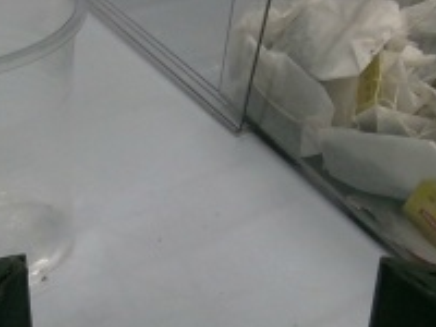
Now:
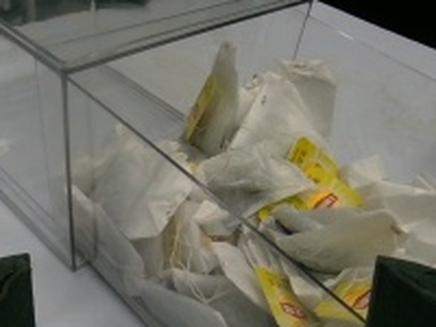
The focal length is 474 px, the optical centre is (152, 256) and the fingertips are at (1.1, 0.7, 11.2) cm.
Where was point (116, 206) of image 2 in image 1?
[307, 51]
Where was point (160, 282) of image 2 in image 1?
[353, 127]
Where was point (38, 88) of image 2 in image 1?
out of view
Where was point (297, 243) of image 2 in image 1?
out of view
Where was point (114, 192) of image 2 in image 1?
[304, 39]
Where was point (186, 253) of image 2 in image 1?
[392, 90]
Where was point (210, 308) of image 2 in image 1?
[422, 141]
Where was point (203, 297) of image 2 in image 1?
[413, 132]
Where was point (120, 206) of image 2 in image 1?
[313, 50]
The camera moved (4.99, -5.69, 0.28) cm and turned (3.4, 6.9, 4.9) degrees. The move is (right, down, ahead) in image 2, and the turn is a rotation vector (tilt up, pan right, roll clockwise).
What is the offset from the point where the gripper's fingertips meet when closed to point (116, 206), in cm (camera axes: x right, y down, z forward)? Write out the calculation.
Match in image 1: (307, 51)
Lens distortion: small
Corrected for the turn = (307, 51) rotated by (-3.4, -6.9, -4.9) degrees = (227, 80)
Shift in y = 80 - 206 = -126 px
Pixels from centre = 80 - 256 = -176 px
Depth = (focal length · move down - pixels from centre · move ahead) / shift = (474 · (-5.69) - (-176) · 0.28) / (-126) = (-2697.06 - (-49.28)) / (-126) = -2647.78 / (-126) = 21.0 cm
Right of the camera = (x - centre x) · depth / focal length = (116 - 152) · 21.0 / 474 = -1.6 cm
Down from the camera = (y - centre y) · depth / focal length = (206 - 256) · 21.0 / 474 = -2.2 cm
Offset = (right, down, depth) - fingertips = (-1.6, -2.2, 21.0) - (1.1, 0.7, 11.2) = (-2.7, -2.9, 9.8) cm
Between the fingers? no
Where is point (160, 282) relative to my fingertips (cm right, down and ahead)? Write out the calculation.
Match in image 1: (353, 127)
Lens distortion: small
Corrected for the turn = (353, 127) rotated by (-3.4, -6.9, -4.9) degrees = (277, 148)
Shift in y = 148 - 282 = -134 px
Pixels from centre = 148 - 256 = -108 px
Depth = (focal length · move down - pixels from centre · move ahead) / shift = (474 · (-5.69) - (-108) · 0.28) / (-134) = (-2697.06 - (-30.24)) / (-134) = -2666.82 / (-134) = 19.9 cm
Right of the camera = (x - centre x) · depth / focal length = (160 - 152) · 19.9 / 474 = 0.3 cm
Down from the camera = (y - centre y) · depth / focal length = (282 - 256) · 19.9 / 474 = 1.1 cm
Offset = (right, down, depth) - fingertips = (0.3, 1.1, 19.9) - (1.1, 0.7, 11.2) = (-0.8, 0.4, 8.7) cm
Between the fingers? no
